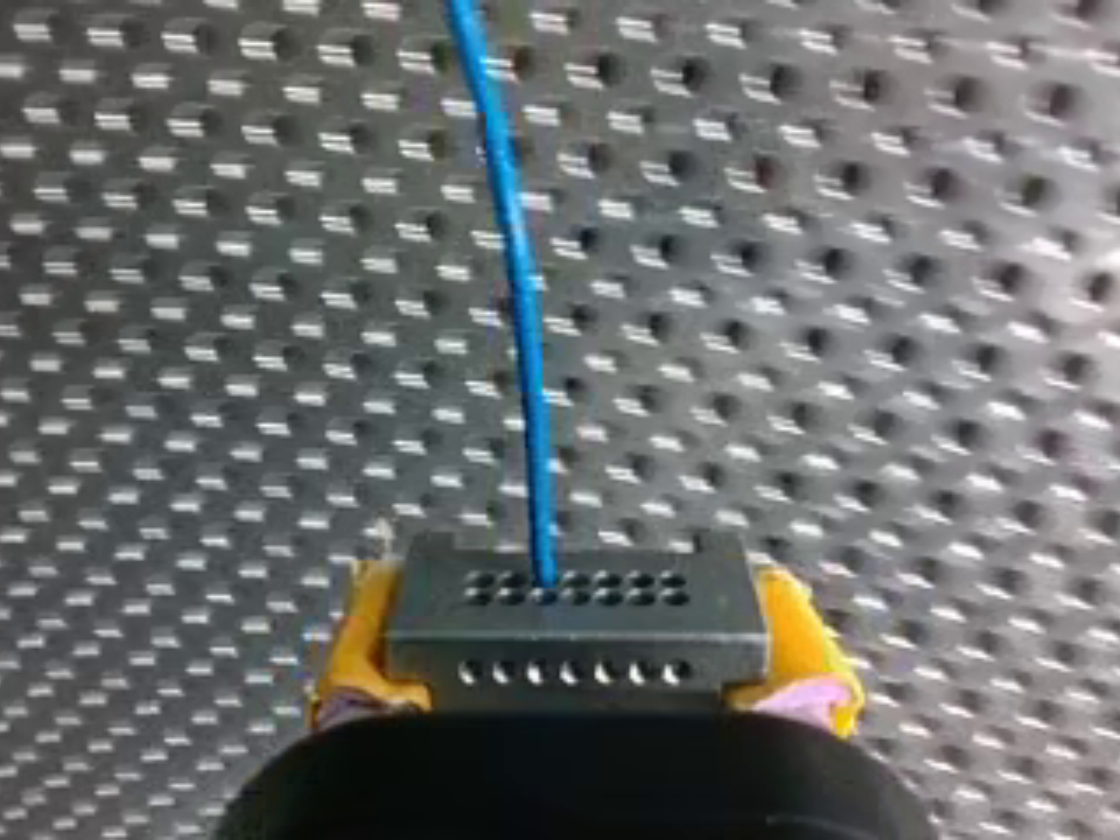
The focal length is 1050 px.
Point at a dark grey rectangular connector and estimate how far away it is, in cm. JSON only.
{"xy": [642, 638], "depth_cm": 11.1}
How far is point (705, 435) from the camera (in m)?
0.276
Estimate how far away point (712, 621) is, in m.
0.113
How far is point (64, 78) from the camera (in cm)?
26.7
